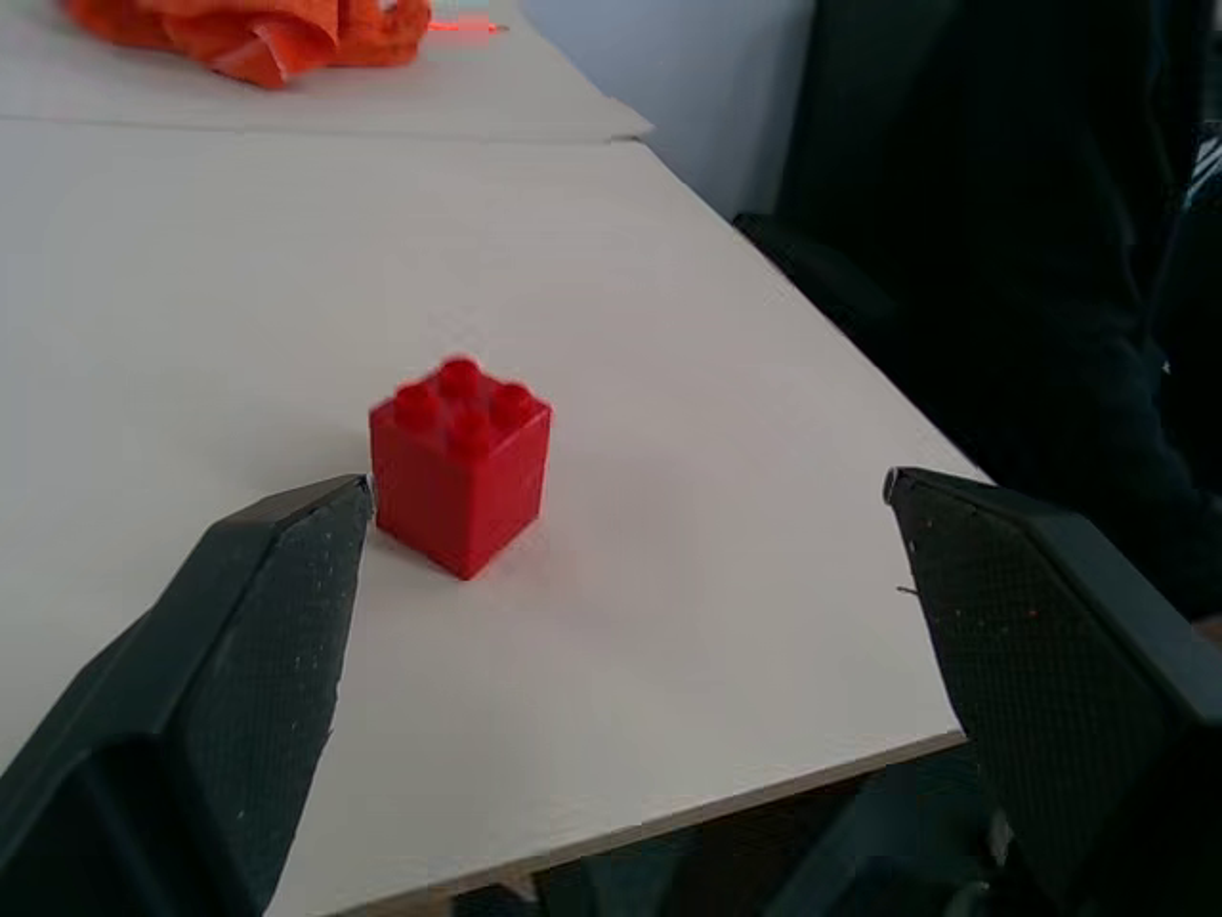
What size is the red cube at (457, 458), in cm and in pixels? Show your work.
Physical size ~ 4.8 cm
Endpoints: (405, 543), (505, 382)
Size in the image = sqrt((505 - 405)**2 + (543 - 382)**2) = 190 px
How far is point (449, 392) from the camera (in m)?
0.179
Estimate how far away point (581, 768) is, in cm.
14.7
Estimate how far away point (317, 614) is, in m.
0.082
